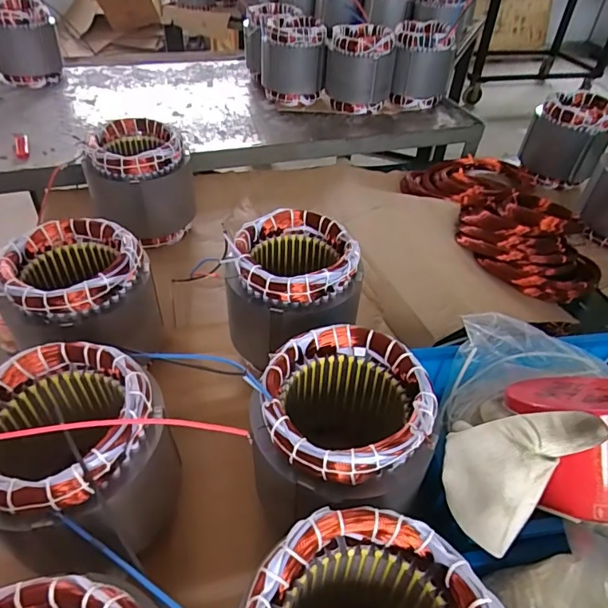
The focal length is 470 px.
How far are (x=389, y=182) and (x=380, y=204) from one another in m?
0.208

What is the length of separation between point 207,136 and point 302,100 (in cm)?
30.3

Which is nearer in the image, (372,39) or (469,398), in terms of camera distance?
(469,398)

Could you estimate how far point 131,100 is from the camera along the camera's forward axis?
3.918ft

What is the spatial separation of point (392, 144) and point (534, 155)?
315mm

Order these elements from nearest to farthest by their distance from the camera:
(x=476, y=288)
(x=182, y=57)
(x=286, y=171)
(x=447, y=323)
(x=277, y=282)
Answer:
(x=277, y=282) < (x=447, y=323) < (x=476, y=288) < (x=286, y=171) < (x=182, y=57)

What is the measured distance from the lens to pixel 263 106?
3.947 feet

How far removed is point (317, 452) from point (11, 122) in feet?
3.608

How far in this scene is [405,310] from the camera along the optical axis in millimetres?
649

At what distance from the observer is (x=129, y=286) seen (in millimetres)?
516

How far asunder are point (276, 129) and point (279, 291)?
0.765 m

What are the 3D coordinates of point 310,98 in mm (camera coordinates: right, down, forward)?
(18, -533, 1230)

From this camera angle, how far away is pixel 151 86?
1.284 m

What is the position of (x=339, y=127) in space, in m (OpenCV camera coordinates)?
(0.087, -0.435, 1.167)

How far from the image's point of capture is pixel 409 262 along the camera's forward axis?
718 millimetres

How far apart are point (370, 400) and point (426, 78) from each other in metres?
1.093

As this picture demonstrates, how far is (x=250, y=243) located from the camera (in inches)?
21.97

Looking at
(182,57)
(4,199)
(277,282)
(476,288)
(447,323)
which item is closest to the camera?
(277,282)

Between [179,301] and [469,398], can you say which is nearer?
[469,398]

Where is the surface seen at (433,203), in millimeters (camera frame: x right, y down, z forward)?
(239, -186, 872)

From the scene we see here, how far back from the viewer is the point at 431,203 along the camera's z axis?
871mm

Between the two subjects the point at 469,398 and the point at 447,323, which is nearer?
the point at 469,398

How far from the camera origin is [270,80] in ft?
4.099
